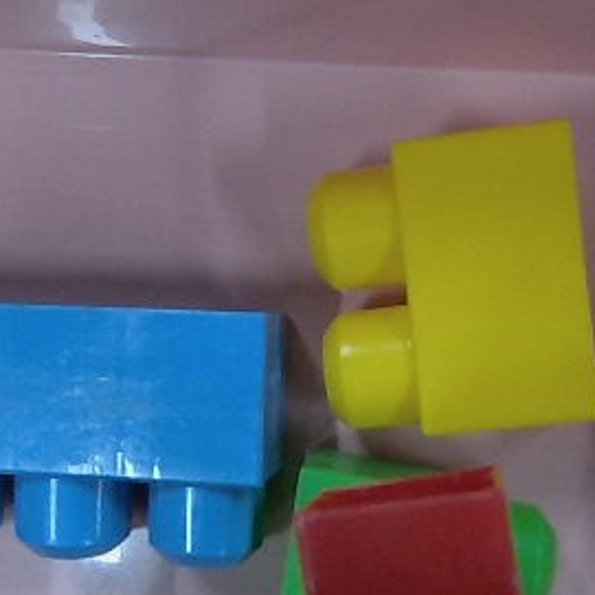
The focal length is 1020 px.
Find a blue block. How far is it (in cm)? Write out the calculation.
Position in the image: (82, 405)
Edge pixels: (60, 556), (68, 308)
Size in the image = √((68 − 60)² + (556 − 308)²) = 248 px
True size ≈ 5.6 cm
Depth = focal length × true size ÷ size in the image = 1020 × 5.6 ÷ 248 = 23.0 cm
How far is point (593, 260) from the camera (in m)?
0.246
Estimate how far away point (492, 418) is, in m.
0.215
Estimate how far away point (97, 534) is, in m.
0.233
